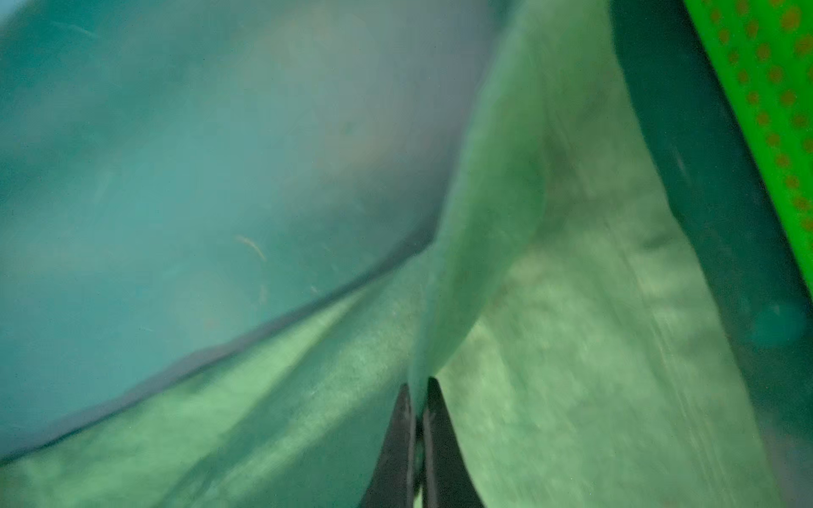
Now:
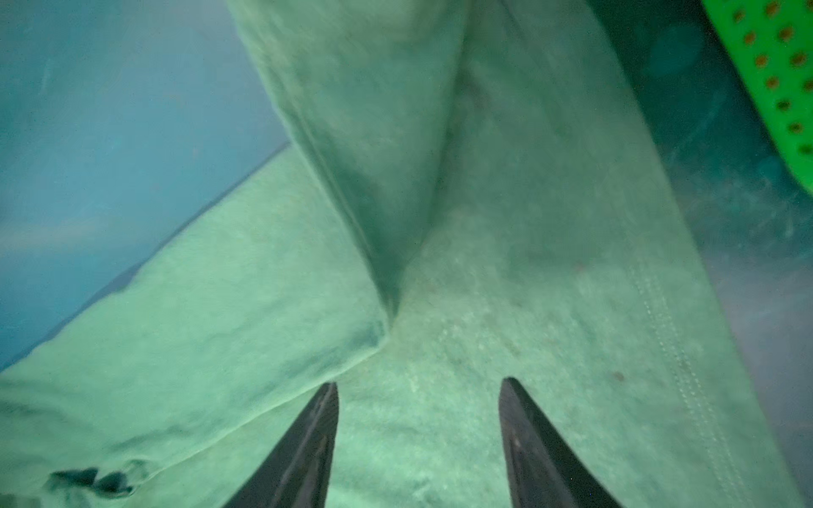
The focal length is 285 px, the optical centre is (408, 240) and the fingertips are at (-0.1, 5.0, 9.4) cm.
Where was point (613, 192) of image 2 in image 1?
[707, 442]
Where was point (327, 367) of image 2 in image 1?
out of view
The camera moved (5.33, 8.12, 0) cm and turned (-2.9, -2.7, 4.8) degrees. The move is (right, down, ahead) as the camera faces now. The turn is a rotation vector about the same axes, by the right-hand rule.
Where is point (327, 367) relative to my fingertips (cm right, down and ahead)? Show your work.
Match in image 1: out of view, so can't triangulate
Depth by eye ≈ 16.3 cm
Right of the camera ≈ -4.6 cm
Down from the camera ≈ 6.8 cm
Offset = (right, down, depth) - fingertips = (-4.6, 6.8, 16.3) - (-0.1, 5.0, 9.4) = (-4.5, 1.8, 6.9) cm
Is that point where the fingertips would close? no
